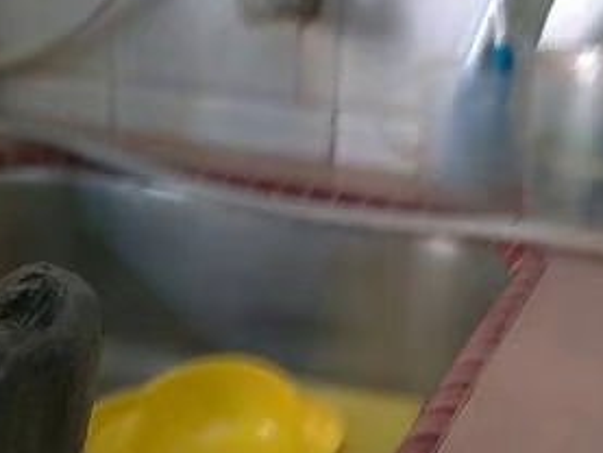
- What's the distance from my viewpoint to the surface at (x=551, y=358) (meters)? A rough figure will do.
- 0.34 meters
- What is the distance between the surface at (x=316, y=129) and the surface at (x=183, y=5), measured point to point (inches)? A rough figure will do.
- 5 inches
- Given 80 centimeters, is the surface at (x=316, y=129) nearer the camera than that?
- Yes
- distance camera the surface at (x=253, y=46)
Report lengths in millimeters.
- 627 millimeters
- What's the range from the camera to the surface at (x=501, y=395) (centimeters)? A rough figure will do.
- 31 centimeters
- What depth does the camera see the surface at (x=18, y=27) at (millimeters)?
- 713 millimeters
